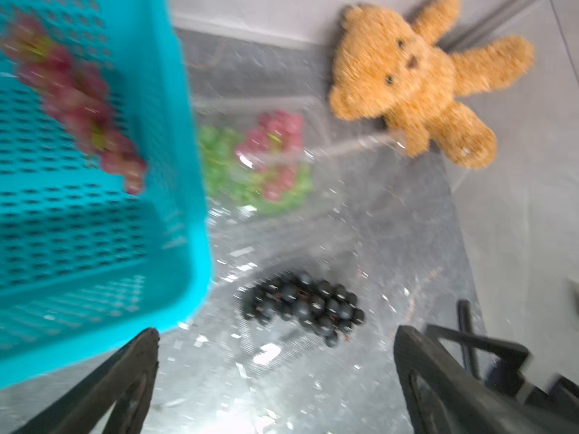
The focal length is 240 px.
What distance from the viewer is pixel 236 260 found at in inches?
11.12

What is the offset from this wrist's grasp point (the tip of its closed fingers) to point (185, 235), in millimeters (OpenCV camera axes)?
(-71, -35, 75)

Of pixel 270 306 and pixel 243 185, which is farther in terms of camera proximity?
pixel 270 306

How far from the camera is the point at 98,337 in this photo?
14.0cm

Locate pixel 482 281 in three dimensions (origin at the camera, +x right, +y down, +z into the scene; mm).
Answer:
(405, 127, 538)

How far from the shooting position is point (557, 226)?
0.430m

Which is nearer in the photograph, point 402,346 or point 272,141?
point 402,346

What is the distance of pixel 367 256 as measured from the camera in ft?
1.223

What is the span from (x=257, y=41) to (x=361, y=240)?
1.023 feet

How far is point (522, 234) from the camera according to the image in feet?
1.547

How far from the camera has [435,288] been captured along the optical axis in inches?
16.96

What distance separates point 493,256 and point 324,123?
0.439 m

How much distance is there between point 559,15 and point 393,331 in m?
0.518

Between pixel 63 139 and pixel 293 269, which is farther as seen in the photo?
pixel 293 269

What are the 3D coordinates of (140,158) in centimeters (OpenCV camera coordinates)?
(-15.1, -5.6, 23.6)

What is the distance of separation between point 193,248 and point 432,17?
0.447 metres

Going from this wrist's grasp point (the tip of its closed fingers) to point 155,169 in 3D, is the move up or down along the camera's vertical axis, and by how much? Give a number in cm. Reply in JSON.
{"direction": "up", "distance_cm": 8.9}

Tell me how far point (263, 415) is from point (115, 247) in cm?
23.0

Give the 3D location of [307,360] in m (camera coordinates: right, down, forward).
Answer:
(0.021, 0.165, 0.306)

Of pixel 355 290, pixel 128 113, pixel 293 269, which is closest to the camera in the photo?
pixel 128 113

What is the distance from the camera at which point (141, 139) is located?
0.242m

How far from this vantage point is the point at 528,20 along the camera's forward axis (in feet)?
1.339

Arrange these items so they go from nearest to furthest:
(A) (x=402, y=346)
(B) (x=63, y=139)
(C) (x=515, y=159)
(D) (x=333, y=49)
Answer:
(A) (x=402, y=346) < (B) (x=63, y=139) < (D) (x=333, y=49) < (C) (x=515, y=159)

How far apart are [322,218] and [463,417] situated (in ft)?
0.927

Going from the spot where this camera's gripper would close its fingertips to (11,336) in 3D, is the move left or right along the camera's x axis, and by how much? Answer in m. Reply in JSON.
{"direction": "left", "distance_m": 0.160}

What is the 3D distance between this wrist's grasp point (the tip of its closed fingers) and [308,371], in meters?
0.247

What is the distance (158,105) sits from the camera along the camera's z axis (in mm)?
187
